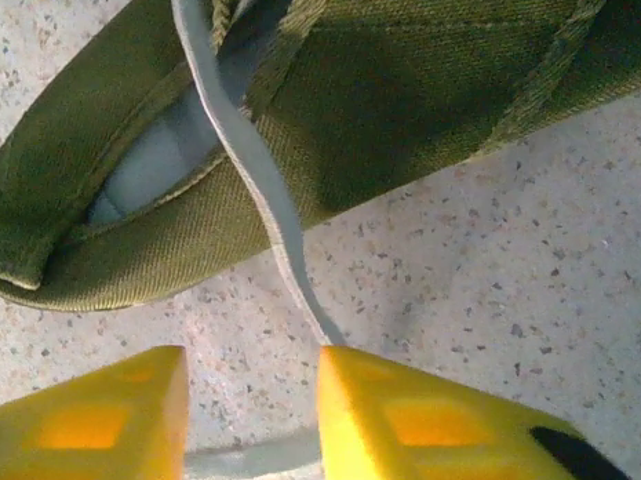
**Question:** how far forward must the claw go to be level with the olive-green shoe located at [112, 202]
(in millimeters)
**Answer:** 61

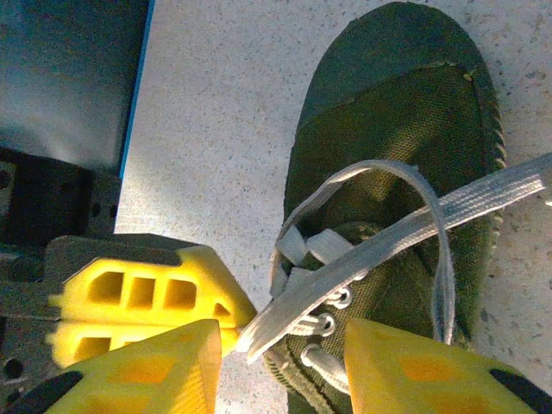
**Question:** how far forward must the claw go to be level with the shoe located at [399, 98]
(in millimeters)
**Answer:** 60

